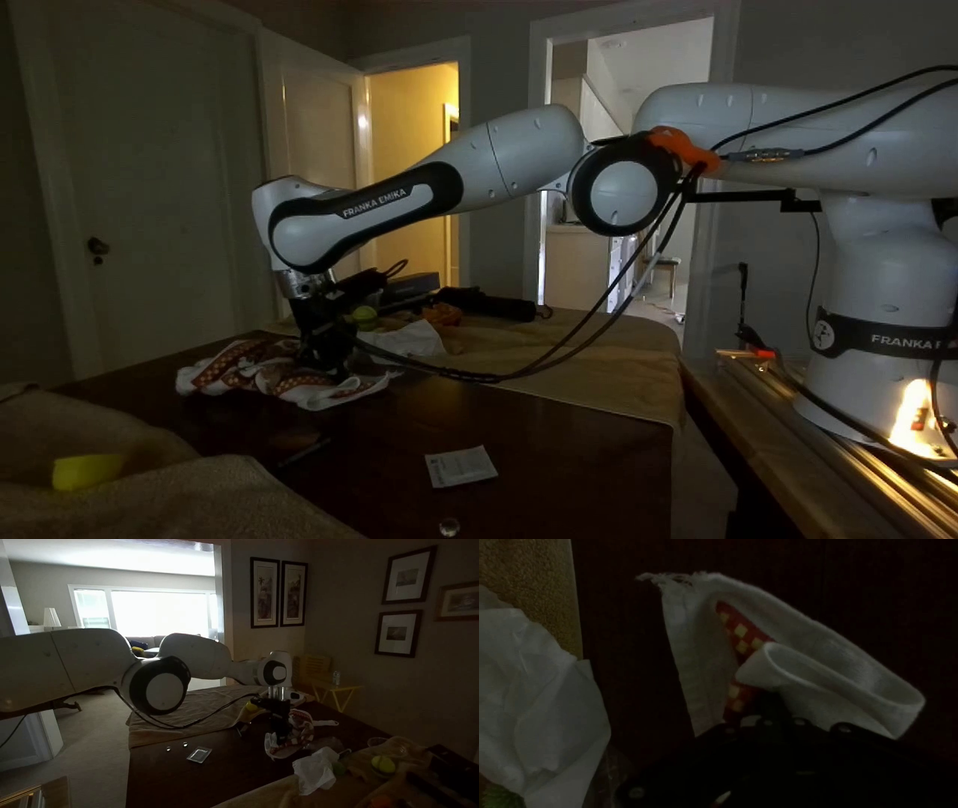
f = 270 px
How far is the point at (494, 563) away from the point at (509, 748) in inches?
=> 4.9 inches.
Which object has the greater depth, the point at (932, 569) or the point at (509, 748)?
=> The point at (509, 748).
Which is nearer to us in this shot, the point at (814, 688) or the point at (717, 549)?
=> The point at (814, 688).
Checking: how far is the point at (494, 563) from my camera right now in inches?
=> 7.3 inches.
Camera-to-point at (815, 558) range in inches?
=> 6.2 inches.
